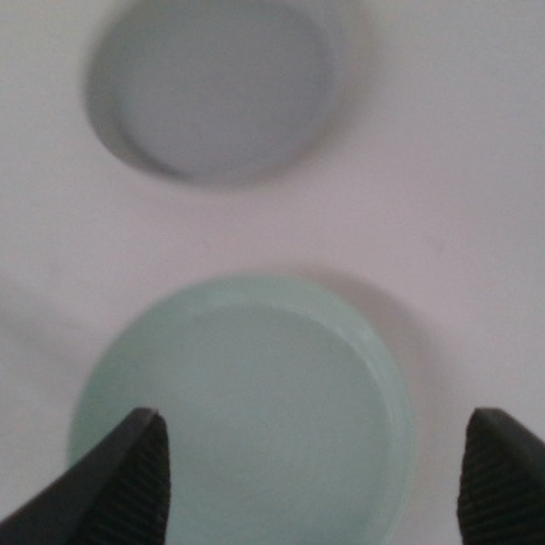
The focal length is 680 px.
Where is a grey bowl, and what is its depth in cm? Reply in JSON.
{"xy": [215, 87], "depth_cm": 48.1}
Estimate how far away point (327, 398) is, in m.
0.366
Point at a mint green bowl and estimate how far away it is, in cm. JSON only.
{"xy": [249, 409], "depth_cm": 37.3}
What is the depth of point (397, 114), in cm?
44.2
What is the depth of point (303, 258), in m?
0.412
